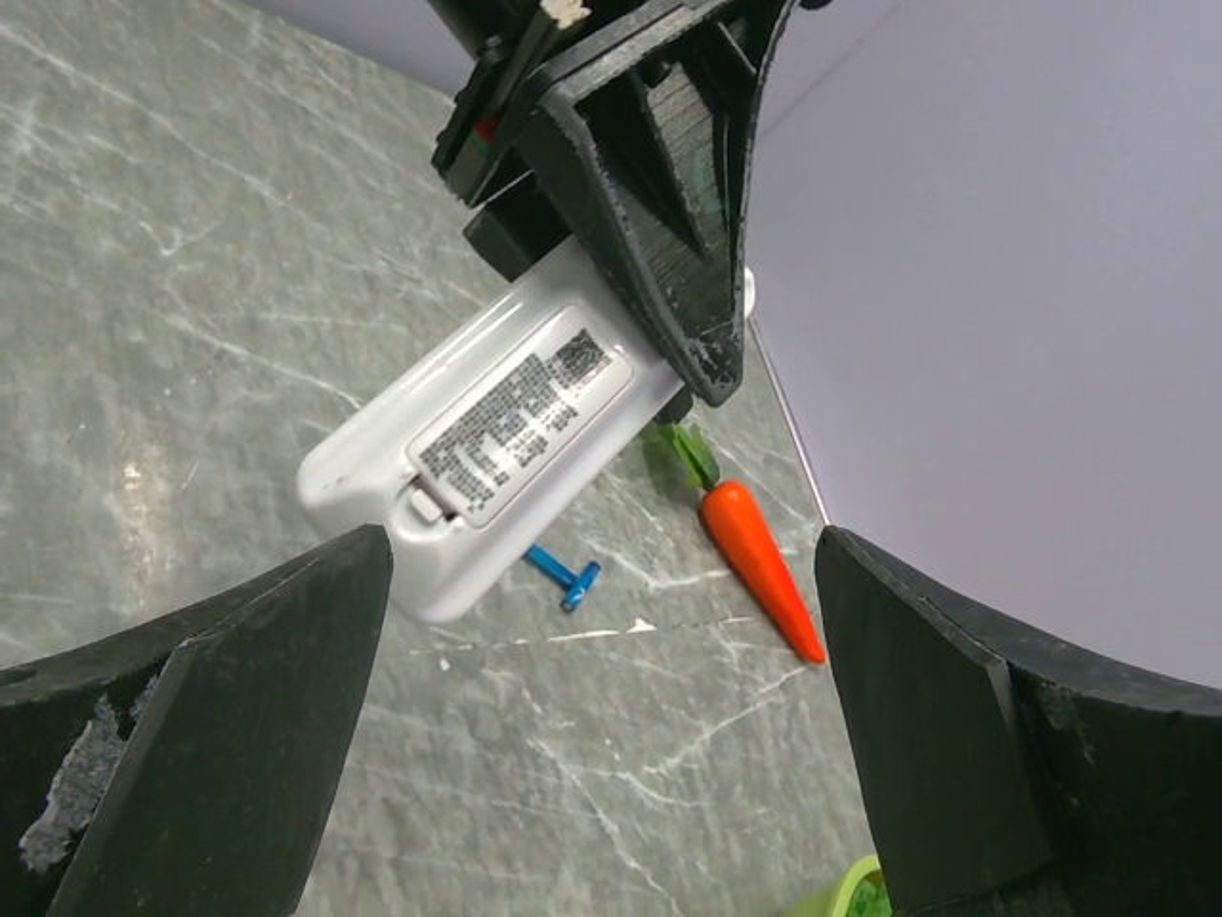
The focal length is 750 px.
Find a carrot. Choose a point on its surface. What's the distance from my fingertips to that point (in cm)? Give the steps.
Where the fingertips would meet: pixel (598, 547), depth ≈ 14.9 cm
Carrot: pixel (732, 514), depth ≈ 61.6 cm
Forward = object depth - fingertip depth = 61.6 - 14.9 = 46.7 cm
Right of the fingertips ≈ 9.3 cm
Down from the fingertips ≈ 3.1 cm
Total distance = √(forward² + right² + down²) = √(46.7² + 9.3² + 3.1²) = 47.7 cm
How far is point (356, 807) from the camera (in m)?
0.361
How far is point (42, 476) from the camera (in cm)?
33.9
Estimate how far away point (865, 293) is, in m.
0.791
